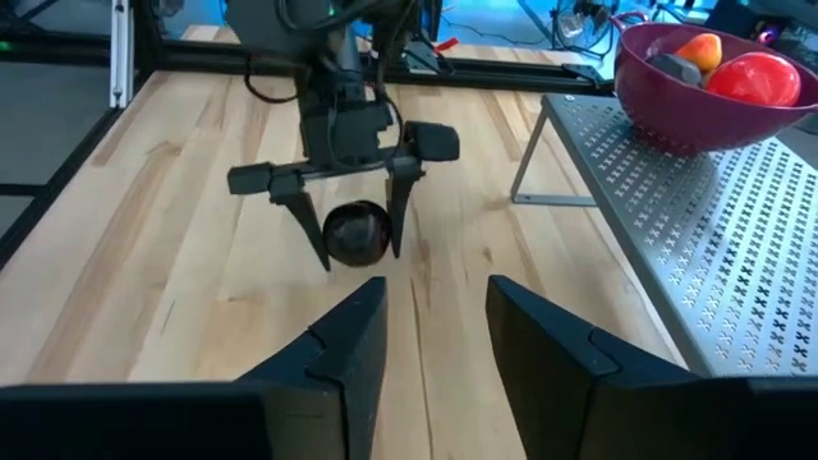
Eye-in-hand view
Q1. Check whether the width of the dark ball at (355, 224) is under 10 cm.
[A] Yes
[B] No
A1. [A] Yes

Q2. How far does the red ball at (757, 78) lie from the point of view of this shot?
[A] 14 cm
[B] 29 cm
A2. [B] 29 cm

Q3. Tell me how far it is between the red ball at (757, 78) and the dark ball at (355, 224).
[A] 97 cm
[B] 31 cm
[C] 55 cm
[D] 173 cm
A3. [B] 31 cm

